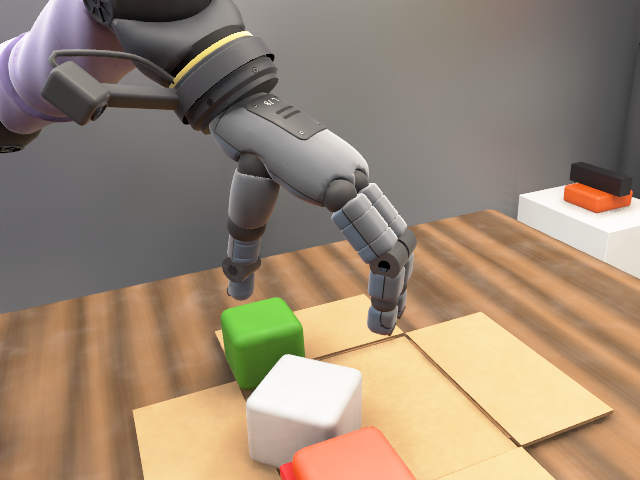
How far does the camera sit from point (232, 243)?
13.54 inches

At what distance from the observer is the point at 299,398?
14.05 inches

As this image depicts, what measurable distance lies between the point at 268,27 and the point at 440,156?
61.6 cm

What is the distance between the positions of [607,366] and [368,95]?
1.163 meters

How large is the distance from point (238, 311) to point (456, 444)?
188mm

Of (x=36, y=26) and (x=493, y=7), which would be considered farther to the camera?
(x=493, y=7)

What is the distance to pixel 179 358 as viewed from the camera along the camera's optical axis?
0.500 m

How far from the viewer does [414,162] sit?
1.641 m

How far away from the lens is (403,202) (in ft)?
5.493

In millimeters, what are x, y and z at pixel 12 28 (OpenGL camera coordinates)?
(-618, 425, -1168)

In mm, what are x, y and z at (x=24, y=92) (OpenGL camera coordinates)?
(-231, 115, -453)

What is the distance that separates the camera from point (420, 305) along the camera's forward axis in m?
0.560

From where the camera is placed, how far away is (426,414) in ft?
1.358

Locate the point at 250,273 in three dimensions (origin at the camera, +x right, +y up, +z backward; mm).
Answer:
(-43, -21, -356)

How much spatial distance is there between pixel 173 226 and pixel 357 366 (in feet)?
3.458

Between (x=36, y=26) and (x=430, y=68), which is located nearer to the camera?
(x=36, y=26)

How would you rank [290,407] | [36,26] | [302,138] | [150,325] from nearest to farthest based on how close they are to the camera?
[302,138] < [290,407] < [36,26] < [150,325]

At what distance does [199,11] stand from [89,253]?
1171 mm

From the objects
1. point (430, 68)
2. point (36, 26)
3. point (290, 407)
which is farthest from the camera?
point (430, 68)

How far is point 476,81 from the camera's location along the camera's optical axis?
162.5 centimetres

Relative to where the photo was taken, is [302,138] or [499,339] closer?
[302,138]

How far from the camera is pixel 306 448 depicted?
31.7 centimetres

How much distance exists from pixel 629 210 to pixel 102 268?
4.598 feet
